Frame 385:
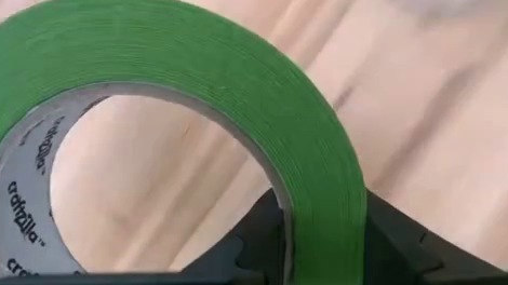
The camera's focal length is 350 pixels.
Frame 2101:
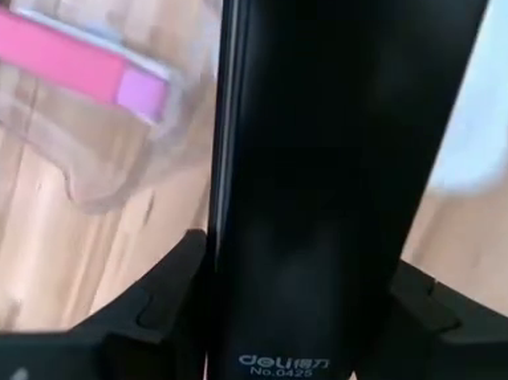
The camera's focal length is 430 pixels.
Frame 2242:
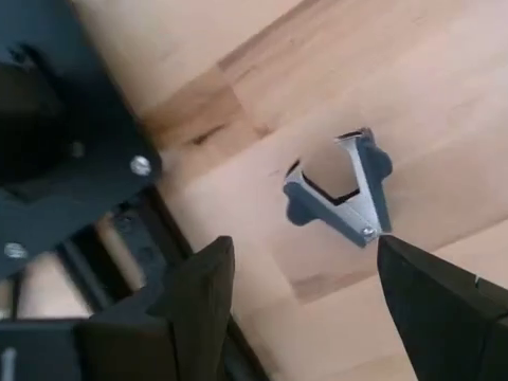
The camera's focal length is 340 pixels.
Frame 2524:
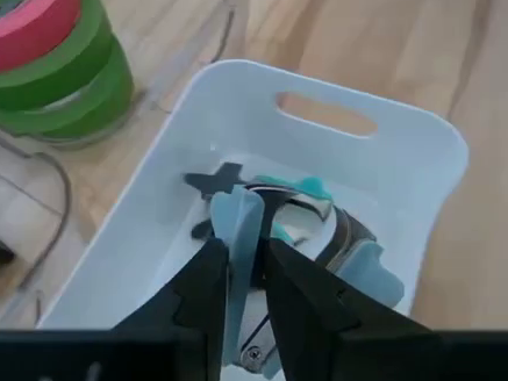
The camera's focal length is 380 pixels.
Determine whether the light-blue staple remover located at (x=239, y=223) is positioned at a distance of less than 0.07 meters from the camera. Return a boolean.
False
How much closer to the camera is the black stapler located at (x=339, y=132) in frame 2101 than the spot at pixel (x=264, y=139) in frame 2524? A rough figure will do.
0.19 meters.
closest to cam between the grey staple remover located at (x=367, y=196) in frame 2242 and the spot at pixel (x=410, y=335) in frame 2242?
The spot at pixel (x=410, y=335) in frame 2242.
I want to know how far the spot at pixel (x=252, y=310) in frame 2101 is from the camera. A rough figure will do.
Approximately 0.07 meters.
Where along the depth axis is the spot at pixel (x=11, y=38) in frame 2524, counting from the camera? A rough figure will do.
Approximately 0.23 meters.
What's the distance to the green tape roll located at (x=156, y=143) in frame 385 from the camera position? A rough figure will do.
Approximately 0.19 meters.
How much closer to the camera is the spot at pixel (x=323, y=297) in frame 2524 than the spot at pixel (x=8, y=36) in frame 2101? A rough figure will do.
0.19 meters.
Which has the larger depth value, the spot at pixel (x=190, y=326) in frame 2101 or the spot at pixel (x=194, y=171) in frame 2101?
The spot at pixel (x=194, y=171) in frame 2101.
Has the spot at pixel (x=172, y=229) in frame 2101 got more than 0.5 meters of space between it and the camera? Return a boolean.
False
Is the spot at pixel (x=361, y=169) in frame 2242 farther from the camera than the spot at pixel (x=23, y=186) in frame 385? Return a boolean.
True
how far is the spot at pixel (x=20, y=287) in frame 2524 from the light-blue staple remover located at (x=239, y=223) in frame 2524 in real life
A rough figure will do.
Approximately 0.19 meters.
